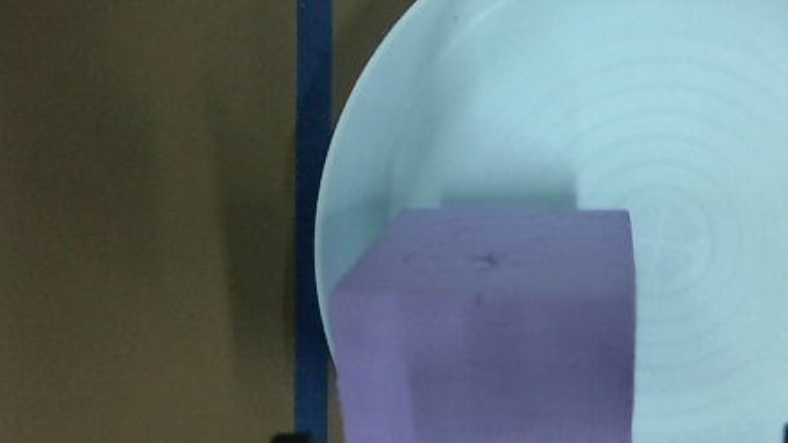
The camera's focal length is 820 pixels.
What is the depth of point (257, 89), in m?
0.242
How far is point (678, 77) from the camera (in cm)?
23.2
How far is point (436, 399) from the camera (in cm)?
17.1
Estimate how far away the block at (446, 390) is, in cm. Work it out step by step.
True size ≈ 6.1 cm
Endpoints: (338, 390), (632, 390)
Apparent size = 632 − 338 = 294 px
Depth = focal length × true size ÷ apparent size = 820 × 6.1 ÷ 294 = 17.0 cm
